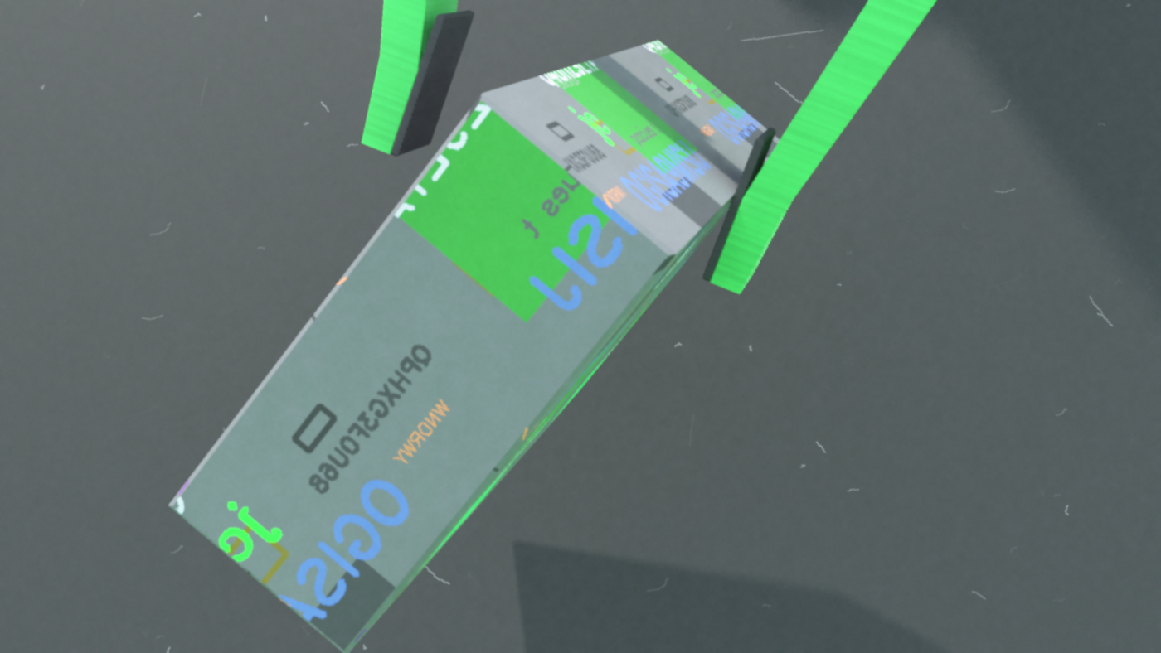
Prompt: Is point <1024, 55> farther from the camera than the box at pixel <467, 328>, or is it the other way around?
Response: Point <1024, 55> lies farther out.

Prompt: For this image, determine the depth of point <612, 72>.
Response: Estimated at 0.382 m.

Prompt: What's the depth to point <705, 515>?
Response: It's 0.501 m away.

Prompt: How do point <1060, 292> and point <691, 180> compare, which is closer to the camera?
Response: Point <691, 180> is the nearer one.

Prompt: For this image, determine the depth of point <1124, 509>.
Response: 0.503 m from the camera.

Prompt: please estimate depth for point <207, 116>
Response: It's 0.535 m away.

